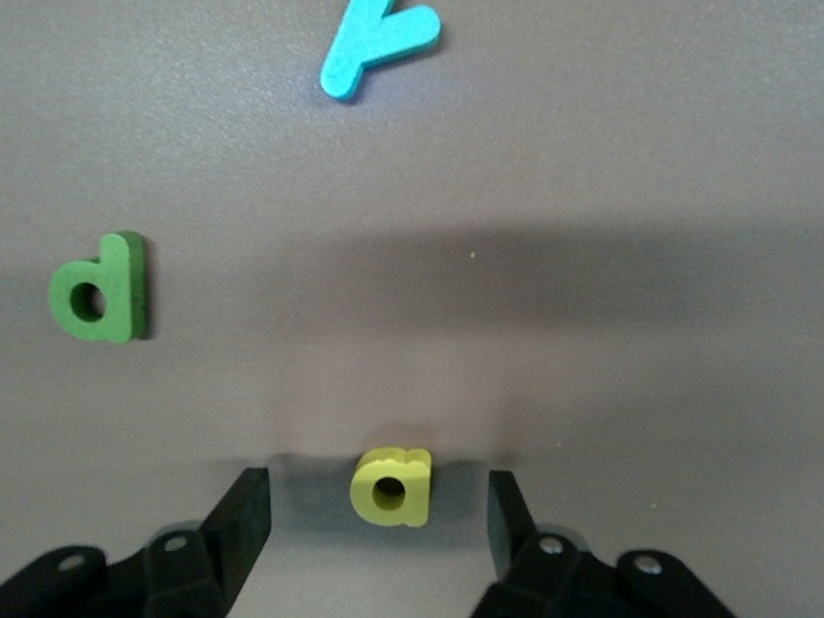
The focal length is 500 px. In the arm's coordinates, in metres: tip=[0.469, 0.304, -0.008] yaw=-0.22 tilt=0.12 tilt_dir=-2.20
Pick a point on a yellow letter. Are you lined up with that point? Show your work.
Yellow letter: pixel (392, 487)
Going straight down, the gripper lands at: (382, 492)
Offset right in the picture ~ 0.003 m
Offset up in the picture ~ 0.003 m
Picture right, in the arm's axes = (cos(yaw), sin(yaw)) = (cos(-0.22), sin(-0.22)) = (0.976, -0.218)
Picture up, in the arm's axes = (-sin(yaw), cos(yaw)) = (0.218, 0.976)
Move = offset right * picture right + offset up * picture up = 0.003 * (0.976, -0.218) + 0.003 * (0.218, 0.976) = (0.004, 0.002) m
Goal = tip + move = (0.469, 0.304) + (0.004, 0.002) = (0.473, 0.306) m
Distance to move = sqrt(0.004**2 + 0.002**2) = 0.004 m
Lined up (within 0.02 m)? 0.004 < 0.02, so yes
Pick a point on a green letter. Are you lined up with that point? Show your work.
Green letter: pixel (98, 286)
Going straight down, the gripper lands at: (382, 492)
Offset right in the picture ~ -0.078 m
Offset up in the picture ~ 0.071 m
Picture right, in the arm's axes = (cos(yaw), sin(yaw)) = (cos(-0.22), sin(-0.22)) = (0.976, -0.218)
Picture up, in the arm's axes = (-sin(yaw), cos(yaw)) = (0.218, 0.976)
Move = offset right * picture right + offset up * picture up = -0.078 * (0.976, -0.218) + 0.071 * (0.218, 0.976) = (-0.061, 0.086) m
Goal = tip + move = (0.469, 0.304) + (-0.061, 0.086) = (0.408, 0.390) m
Distance to move = sqrt((-0.061)**2 + 0.086**2) = 0.105 m
Lined up (within 0.02 m)? 0.105 >= 0.02, so no
